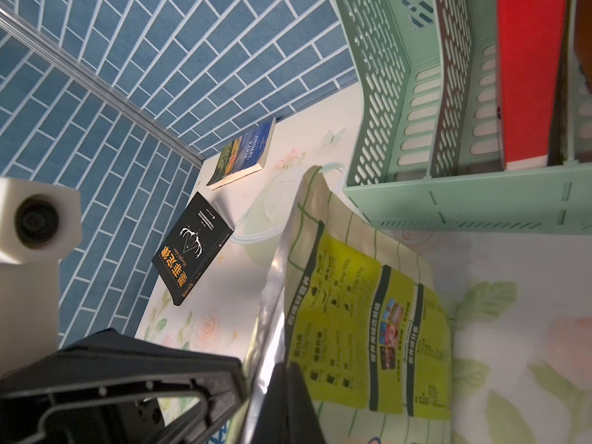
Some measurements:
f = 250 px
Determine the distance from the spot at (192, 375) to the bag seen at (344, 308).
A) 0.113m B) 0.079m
B
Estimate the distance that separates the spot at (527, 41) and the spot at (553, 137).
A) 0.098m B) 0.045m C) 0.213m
A
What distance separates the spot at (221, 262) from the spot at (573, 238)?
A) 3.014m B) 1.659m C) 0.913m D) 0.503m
D
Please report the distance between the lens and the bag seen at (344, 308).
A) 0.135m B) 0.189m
A
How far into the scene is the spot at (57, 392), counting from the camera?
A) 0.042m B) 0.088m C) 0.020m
B
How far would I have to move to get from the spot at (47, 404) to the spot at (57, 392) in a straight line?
0.007m.
